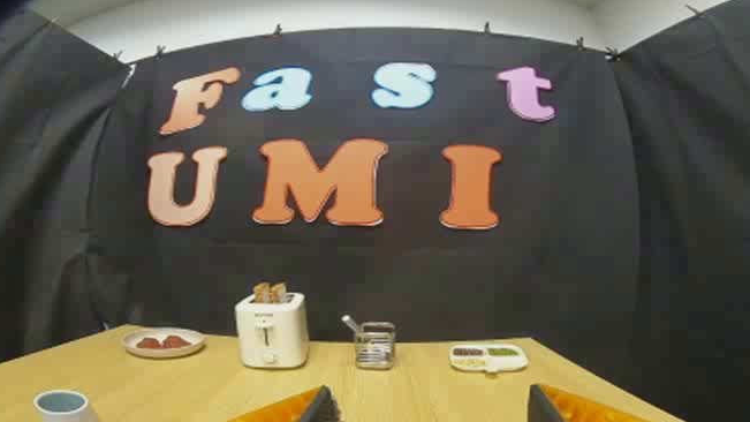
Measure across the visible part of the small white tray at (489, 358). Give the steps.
Actual span ≈ 17.6 cm
Edges: (448, 358), (527, 358)
Apparent span = 527 - 448 = 79 px
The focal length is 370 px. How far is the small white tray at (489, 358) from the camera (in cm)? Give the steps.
Depth = focal length * actual span / apparent span = 370 * 17.6 / 79 = 82.4 cm
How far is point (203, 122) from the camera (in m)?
0.976
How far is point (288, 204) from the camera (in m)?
0.991
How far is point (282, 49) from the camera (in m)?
0.990
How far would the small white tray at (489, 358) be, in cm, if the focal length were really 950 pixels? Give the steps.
Depth = focal length * actual span / apparent span = 950 * 17.6 / 79 = 211.6 cm
